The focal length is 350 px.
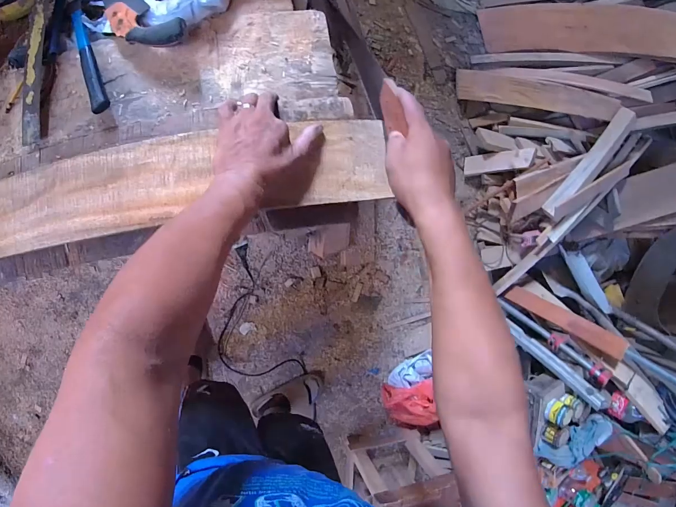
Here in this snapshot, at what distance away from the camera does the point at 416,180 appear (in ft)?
1.17

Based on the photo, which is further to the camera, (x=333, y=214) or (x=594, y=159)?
(x=594, y=159)

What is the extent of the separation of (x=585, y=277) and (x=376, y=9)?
4.783 ft

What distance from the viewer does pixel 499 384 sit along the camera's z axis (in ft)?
0.94

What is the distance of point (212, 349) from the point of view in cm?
117.4

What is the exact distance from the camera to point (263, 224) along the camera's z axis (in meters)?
0.45

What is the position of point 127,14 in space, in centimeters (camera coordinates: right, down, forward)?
(-29.0, -35.6, 34.4)

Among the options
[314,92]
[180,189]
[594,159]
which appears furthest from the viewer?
[594,159]

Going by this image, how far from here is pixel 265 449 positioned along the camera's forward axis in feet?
1.93

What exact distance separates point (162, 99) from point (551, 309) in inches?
52.52

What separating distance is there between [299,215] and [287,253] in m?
0.73

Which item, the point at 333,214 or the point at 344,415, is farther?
the point at 344,415

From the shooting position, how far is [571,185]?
113.0cm

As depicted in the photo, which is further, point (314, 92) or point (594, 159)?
point (594, 159)

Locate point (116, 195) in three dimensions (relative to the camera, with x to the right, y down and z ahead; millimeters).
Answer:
(-274, -78, 368)

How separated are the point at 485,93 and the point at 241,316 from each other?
1300mm

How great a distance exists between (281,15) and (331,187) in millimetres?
295

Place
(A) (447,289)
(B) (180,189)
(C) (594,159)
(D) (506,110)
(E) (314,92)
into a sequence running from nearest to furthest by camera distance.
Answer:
(A) (447,289)
(B) (180,189)
(E) (314,92)
(C) (594,159)
(D) (506,110)

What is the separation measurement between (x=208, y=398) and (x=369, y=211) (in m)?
0.80

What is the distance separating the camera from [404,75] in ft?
4.15

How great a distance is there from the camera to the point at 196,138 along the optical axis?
0.40 m

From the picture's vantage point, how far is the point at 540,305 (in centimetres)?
116.5

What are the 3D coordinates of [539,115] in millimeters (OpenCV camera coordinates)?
(880, -603, 1241)
